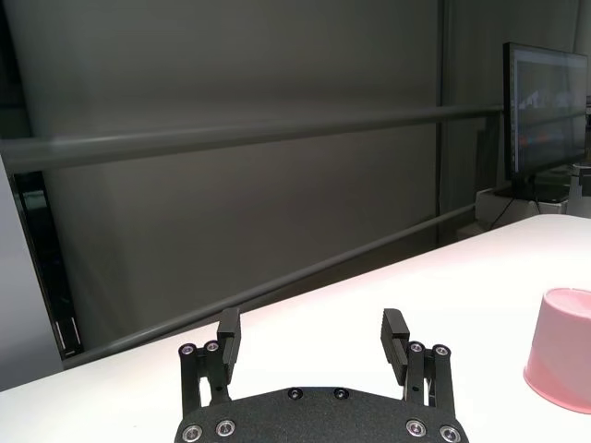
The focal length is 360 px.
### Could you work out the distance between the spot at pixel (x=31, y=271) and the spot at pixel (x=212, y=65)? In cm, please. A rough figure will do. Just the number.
65

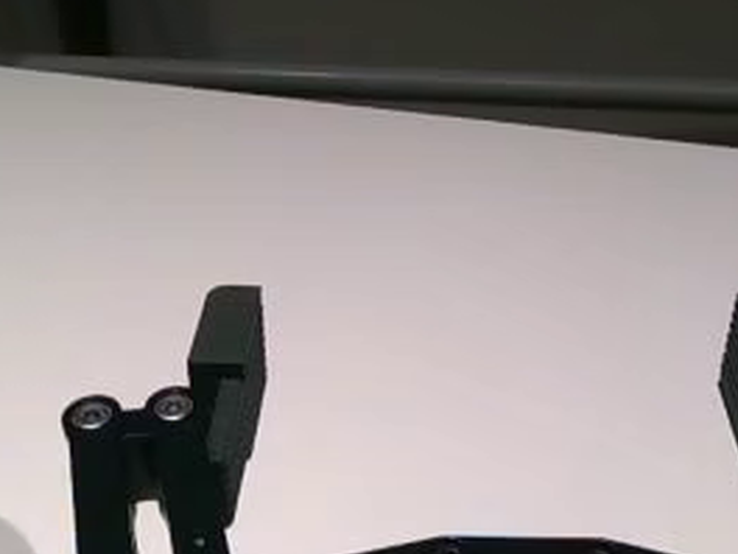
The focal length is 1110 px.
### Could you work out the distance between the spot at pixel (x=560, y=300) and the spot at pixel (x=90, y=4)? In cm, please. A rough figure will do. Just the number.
79

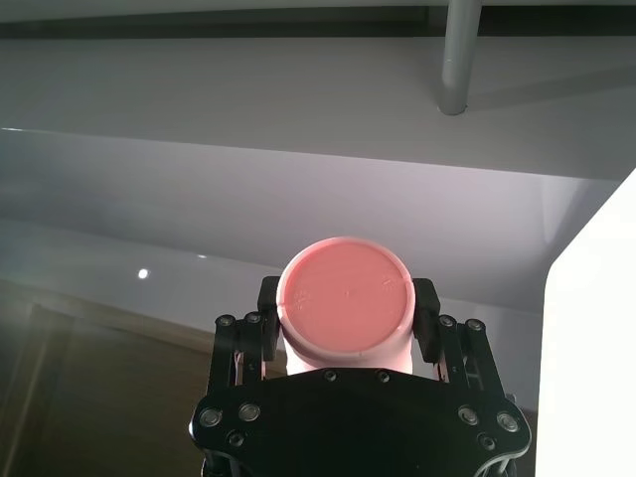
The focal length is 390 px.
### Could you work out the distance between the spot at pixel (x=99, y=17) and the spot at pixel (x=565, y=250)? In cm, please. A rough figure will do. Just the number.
127

